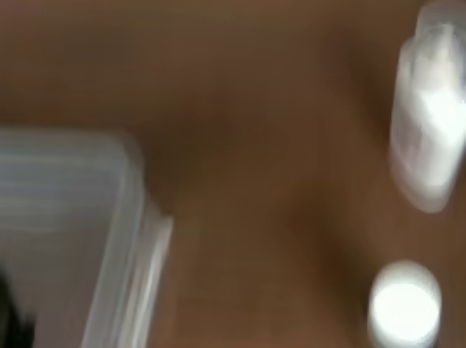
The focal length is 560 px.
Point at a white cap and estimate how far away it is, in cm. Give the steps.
Pixel: (402, 321)
Edges: (369, 309), (439, 315)
Size in the image = √((439 - 369)² + (315 - 309)²) = 70 px
Real size ≈ 2.9 cm
Depth = focal length · real size / size in the image = 560 · 2.9 / 70 = 23.2 cm
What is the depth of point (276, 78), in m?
0.438
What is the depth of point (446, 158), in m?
0.323
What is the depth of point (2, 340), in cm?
8.8
